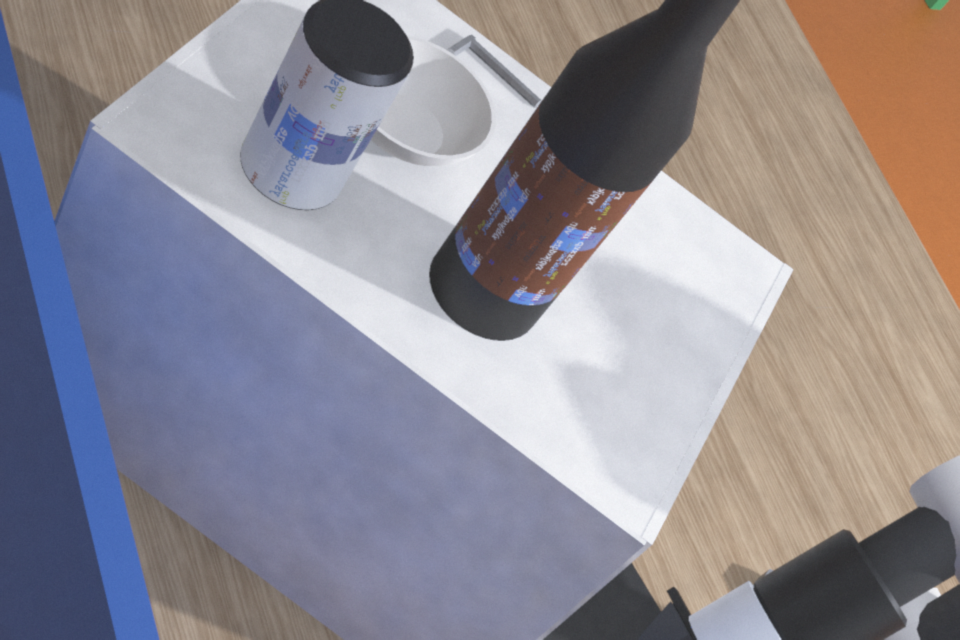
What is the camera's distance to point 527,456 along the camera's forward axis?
87.3cm

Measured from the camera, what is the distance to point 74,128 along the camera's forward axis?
1.237 meters

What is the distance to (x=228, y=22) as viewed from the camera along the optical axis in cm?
96.7

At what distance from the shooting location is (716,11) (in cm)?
73.3

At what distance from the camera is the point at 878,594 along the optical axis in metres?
0.880

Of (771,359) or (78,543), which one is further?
(771,359)

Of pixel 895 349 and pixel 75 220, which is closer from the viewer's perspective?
pixel 75 220

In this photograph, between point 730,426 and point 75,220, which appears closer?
point 75,220

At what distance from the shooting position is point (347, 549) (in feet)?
3.313

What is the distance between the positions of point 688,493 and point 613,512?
441mm

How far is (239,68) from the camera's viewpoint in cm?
94.9

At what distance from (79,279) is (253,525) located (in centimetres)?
21.3

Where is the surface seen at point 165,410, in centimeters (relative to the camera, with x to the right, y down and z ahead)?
(-21.2, 6.1, 100.7)

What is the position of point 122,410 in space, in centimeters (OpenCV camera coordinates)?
(-24.7, 6.2, 103.0)

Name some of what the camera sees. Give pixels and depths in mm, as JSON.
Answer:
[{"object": "can", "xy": [325, 102], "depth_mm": 827}, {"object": "bowl", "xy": [437, 111], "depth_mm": 998}]

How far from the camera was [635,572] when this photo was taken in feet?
4.031

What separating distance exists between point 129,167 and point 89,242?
0.082 meters

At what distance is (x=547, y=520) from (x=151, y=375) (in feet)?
0.940
